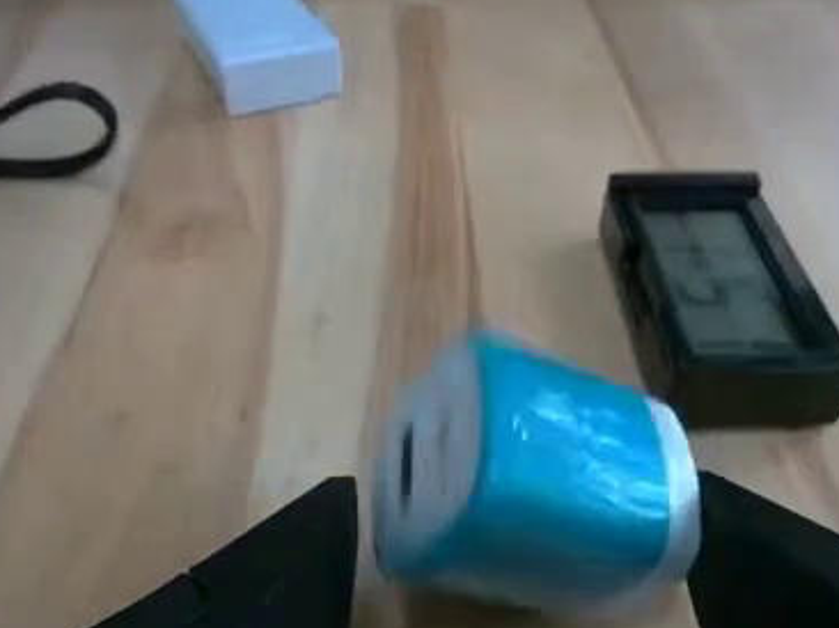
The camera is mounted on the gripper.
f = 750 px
Based on this wrist cam shot, is the display left of where the TCP is now? Reply YES or NO.

NO

What distance is the display from the camera at? Measure in millimeters.

144mm

In the wrist image, what vertical offset does the display have from the end effector's pointing axis? Measure in millimeters.

Up by 22mm

